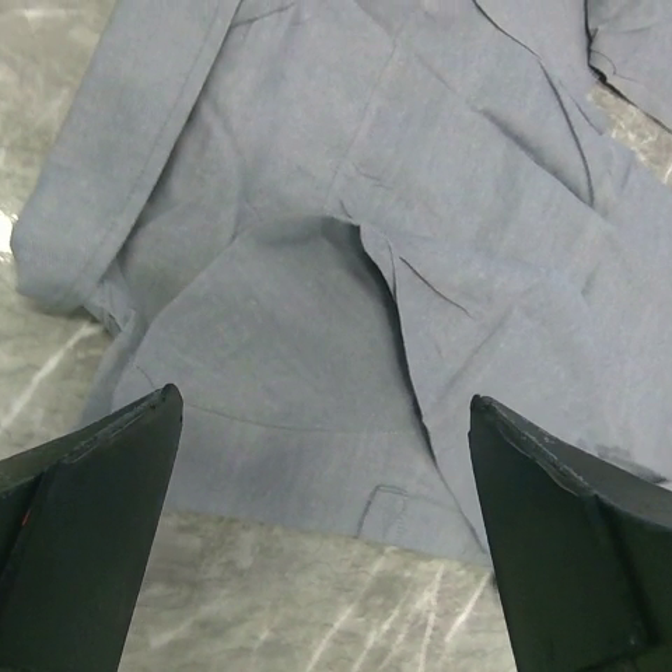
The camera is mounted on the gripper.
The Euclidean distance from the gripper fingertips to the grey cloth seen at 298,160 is 6.5in.
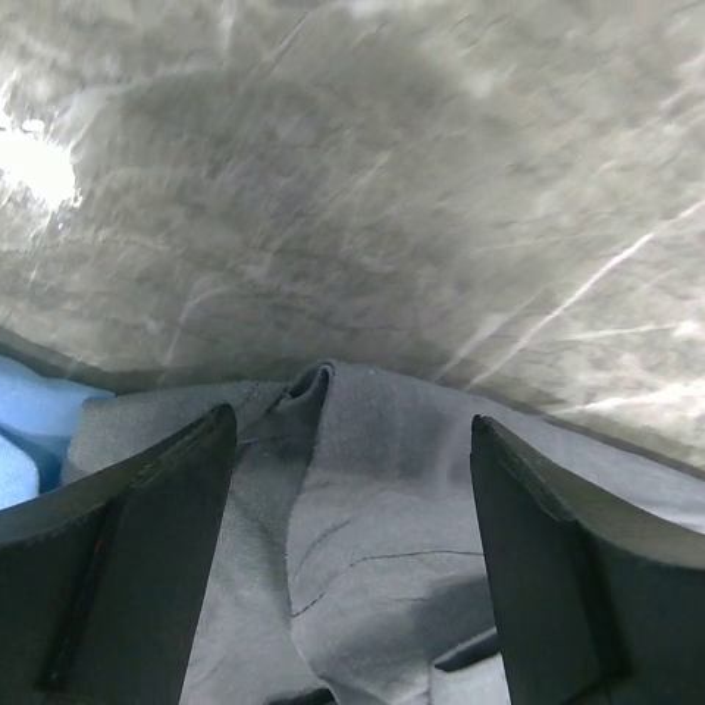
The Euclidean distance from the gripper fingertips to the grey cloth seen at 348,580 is 2.8in.
